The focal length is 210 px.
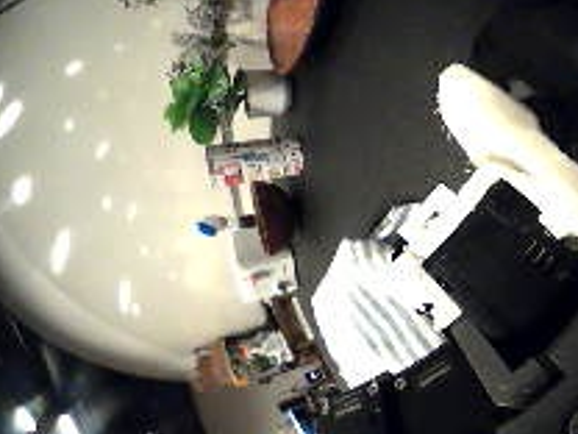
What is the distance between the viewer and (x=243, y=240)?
2.493 feet

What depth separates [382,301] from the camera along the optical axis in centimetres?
14.4

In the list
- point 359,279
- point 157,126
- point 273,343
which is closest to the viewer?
point 359,279

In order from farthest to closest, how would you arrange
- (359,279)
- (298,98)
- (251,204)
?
(251,204) > (298,98) > (359,279)

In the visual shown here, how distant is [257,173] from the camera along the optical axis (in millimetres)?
384

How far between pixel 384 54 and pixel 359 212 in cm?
17.7

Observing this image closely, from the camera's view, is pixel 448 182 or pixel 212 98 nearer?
pixel 448 182

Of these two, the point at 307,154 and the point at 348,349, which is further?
the point at 307,154

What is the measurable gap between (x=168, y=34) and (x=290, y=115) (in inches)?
15.25

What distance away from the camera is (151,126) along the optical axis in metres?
0.543

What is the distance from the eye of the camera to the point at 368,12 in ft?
0.447

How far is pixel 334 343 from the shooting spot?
198 mm

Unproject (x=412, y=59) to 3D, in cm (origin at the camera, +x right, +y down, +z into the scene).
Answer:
(9.0, -12.0, 11.4)

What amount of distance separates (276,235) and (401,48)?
0.387 meters

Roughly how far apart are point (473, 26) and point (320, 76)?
22.7 cm

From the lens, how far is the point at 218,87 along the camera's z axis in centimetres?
28.5

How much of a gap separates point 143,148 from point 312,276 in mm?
631

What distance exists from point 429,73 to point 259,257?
0.639m

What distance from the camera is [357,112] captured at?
20.3 cm

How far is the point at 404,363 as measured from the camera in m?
0.114

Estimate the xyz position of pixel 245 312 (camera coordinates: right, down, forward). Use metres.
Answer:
(-0.399, 0.845, 1.820)

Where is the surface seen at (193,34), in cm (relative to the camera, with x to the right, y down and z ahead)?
(-22.1, -35.8, 32.3)

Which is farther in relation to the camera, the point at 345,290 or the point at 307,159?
the point at 307,159
